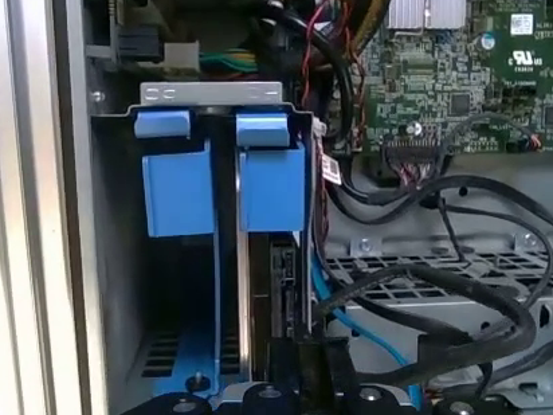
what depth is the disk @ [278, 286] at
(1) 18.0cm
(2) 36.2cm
1
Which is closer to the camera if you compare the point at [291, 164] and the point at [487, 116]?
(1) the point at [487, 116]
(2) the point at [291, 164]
2
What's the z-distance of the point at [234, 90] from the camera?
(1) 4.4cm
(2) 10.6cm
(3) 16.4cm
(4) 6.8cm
3
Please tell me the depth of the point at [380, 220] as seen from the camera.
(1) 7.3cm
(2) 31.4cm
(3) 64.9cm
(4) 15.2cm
2
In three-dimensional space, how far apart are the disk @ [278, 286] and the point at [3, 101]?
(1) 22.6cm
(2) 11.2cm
1
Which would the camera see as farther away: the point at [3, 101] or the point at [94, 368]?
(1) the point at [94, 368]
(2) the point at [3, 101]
2
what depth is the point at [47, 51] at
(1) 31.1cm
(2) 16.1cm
1
